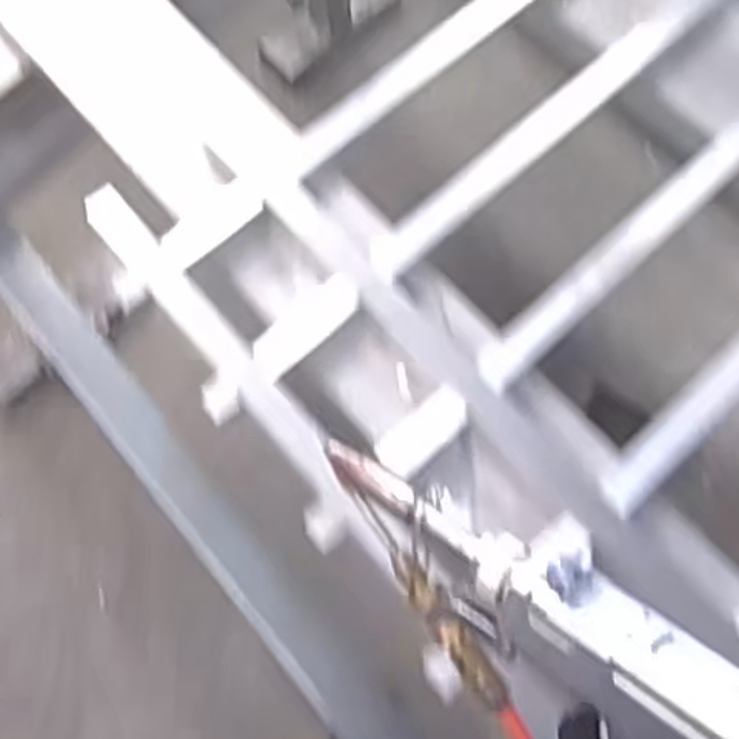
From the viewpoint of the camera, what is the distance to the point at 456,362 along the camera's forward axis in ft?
2.728

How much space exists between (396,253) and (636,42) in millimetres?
329

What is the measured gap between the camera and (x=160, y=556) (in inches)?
56.71

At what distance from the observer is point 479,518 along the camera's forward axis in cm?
84.4

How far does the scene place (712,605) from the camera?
798mm

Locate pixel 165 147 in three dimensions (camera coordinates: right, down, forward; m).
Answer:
(-0.203, -0.222, 0.906)

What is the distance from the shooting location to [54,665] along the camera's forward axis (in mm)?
1401

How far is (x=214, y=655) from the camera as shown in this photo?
1.393 meters

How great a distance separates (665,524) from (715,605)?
6.5cm

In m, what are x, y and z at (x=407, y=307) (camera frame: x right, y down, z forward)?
(0.030, -0.060, 0.838)

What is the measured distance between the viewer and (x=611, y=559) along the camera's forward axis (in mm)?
792

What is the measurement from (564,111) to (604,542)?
39.4cm

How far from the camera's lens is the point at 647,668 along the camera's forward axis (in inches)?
15.37

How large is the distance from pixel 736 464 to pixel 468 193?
0.864 meters

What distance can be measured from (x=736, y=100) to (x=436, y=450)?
0.474m

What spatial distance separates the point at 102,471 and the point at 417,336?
0.761 metres

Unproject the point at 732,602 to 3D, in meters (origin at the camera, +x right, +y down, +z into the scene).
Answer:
(0.268, 0.164, 0.805)

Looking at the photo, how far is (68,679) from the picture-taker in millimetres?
1400
